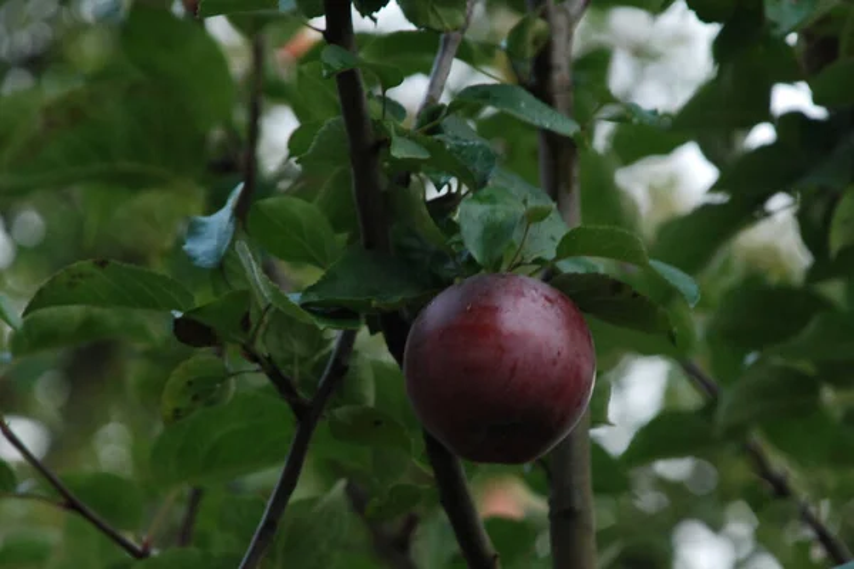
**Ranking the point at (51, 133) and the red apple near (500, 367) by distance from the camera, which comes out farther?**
point at (51, 133)

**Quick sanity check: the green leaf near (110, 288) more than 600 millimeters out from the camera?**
Yes

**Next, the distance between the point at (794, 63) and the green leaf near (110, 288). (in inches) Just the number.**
16.5

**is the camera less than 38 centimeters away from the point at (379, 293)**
No

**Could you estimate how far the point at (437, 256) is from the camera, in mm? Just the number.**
798

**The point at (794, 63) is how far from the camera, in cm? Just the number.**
106.7

